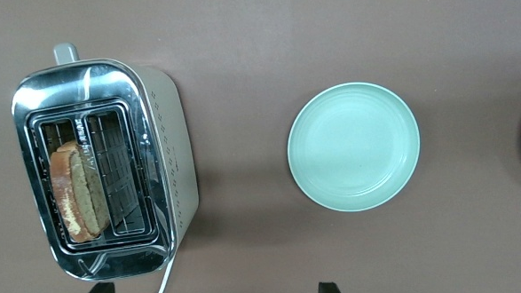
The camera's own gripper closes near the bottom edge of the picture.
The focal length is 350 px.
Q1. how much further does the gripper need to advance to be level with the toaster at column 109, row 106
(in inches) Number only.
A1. 8.0

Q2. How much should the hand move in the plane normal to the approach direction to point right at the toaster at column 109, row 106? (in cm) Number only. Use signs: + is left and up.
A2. (12.6, 10.0)

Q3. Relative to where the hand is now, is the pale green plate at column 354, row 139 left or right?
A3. right

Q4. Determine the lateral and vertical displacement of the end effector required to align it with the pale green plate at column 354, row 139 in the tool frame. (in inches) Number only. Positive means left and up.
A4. (-7.4, 2.3)

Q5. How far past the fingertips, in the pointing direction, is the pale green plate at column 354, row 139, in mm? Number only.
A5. 376

